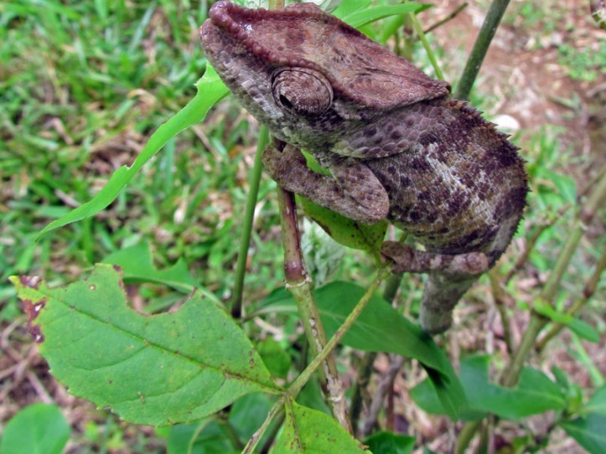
distant one of the leaf with brown spot located at (141, 350), point (362, 144): point (362, 144)
camera distance point (443, 136) minus point (236, 375): 7.2 centimeters
measured distance point (362, 144) to the leaf with brown spot located at (141, 350): 10.6 centimeters
point (318, 259) range from camera: 26.8 centimeters
measured distance point (318, 259) to point (236, 375): 7.5 centimeters
